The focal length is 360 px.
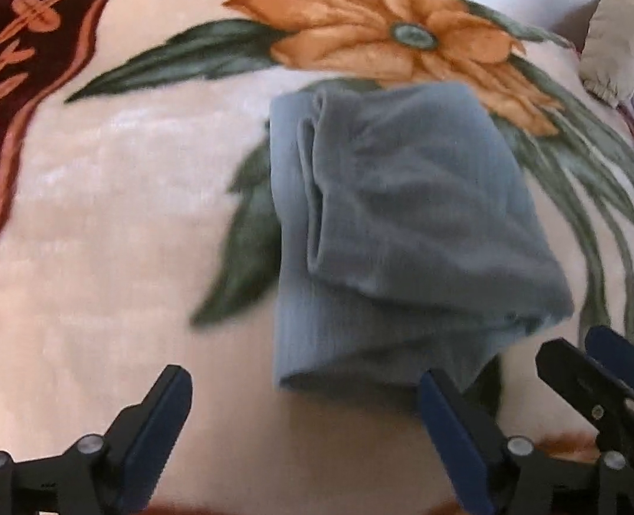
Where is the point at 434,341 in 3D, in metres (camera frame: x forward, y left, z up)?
(0.170, -0.059, -0.041)

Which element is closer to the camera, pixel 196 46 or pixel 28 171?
pixel 28 171

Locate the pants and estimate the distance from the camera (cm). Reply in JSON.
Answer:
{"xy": [395, 233], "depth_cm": 15.9}

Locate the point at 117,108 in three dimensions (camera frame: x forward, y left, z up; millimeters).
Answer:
(246, 161, 124)

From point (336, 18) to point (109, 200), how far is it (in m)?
0.397

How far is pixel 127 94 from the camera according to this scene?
25.8cm

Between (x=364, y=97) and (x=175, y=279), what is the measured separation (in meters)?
0.169

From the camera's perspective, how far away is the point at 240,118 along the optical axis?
0.835ft

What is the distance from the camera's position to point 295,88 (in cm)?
28.6

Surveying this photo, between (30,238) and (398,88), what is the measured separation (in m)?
0.267

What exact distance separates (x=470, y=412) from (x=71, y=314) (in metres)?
0.183

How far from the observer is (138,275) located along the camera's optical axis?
0.173 metres

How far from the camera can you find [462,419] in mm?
85

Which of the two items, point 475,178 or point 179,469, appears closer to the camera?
point 179,469

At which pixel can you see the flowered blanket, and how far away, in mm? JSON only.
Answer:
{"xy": [94, 203], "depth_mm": 193}

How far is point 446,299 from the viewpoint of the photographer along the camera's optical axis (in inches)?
6.17

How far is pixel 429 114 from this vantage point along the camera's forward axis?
0.219 meters

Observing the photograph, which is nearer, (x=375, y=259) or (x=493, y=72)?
(x=375, y=259)

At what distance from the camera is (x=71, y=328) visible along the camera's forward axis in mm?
150
